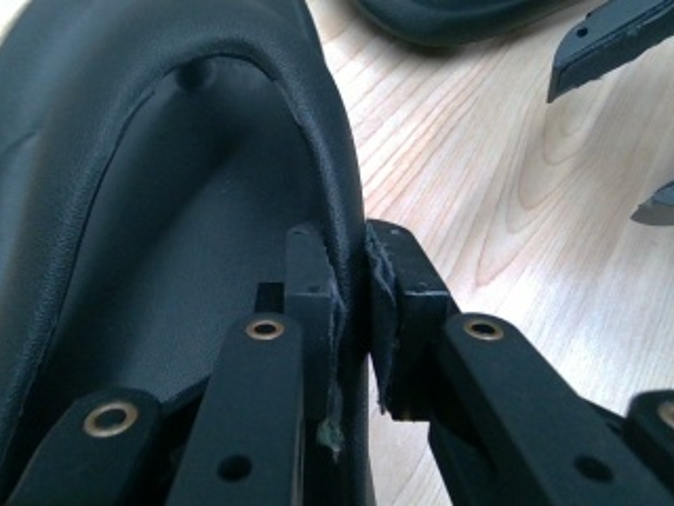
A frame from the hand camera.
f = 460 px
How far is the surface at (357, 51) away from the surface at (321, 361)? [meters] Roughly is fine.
0.17 m

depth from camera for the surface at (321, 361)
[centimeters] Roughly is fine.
8 cm

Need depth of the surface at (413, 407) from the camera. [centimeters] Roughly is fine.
8 cm

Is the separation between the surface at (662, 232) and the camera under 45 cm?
yep

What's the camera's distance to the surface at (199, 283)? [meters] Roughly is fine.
0.12 m

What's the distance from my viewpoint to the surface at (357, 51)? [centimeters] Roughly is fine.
20 cm

